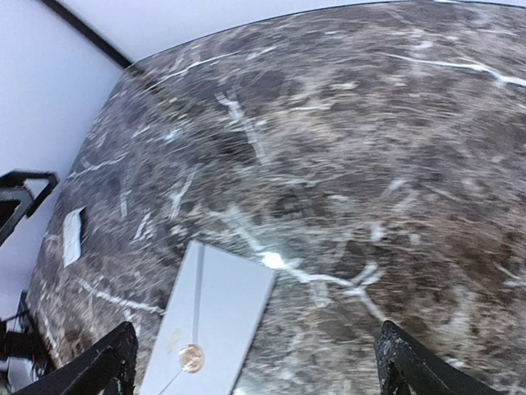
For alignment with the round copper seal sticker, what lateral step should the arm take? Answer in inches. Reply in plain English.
Around 2.6 inches to the left.
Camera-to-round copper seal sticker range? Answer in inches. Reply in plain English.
Around 9.8 inches.
